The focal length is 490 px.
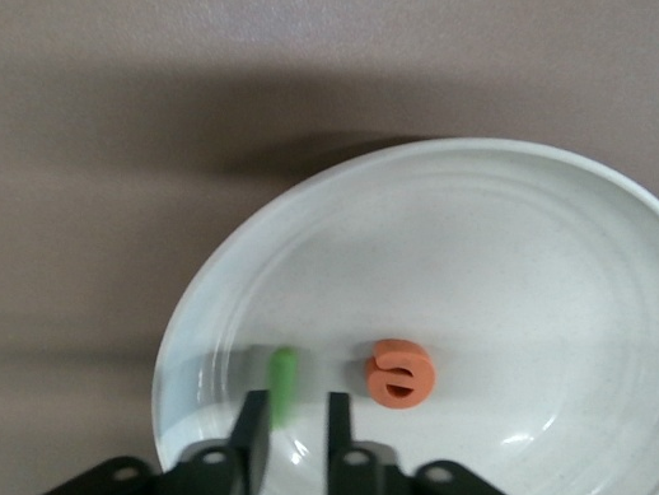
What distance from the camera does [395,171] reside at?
0.492ft

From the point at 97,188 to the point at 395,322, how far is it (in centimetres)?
11.3

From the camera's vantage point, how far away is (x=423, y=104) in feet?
0.519

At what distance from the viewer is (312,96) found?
156mm

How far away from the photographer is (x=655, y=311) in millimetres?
176

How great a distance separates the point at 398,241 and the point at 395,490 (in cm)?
8.2

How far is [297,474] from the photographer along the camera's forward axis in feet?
0.667

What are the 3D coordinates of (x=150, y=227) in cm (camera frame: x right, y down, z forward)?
(-6.1, -0.7, 16.8)

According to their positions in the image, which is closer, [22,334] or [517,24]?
[517,24]

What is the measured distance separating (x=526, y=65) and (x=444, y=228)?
58 mm

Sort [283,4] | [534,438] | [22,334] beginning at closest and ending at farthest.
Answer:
[283,4] → [22,334] → [534,438]

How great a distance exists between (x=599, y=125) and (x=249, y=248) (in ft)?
0.404

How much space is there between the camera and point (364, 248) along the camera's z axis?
0.171 metres

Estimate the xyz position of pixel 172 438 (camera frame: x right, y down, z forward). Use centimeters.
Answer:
(-5.4, 6.6, 17.1)

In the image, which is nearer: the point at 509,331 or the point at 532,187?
the point at 532,187

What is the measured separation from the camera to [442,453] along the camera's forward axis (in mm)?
205

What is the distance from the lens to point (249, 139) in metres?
0.160

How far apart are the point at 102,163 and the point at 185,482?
0.337 ft

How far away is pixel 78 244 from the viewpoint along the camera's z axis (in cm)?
16.9

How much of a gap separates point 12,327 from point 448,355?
162mm

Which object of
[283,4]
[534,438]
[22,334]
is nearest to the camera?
[283,4]

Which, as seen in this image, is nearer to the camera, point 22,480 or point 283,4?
point 283,4

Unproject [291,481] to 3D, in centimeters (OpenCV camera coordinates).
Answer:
(-1.6, 9.7, 20.4)
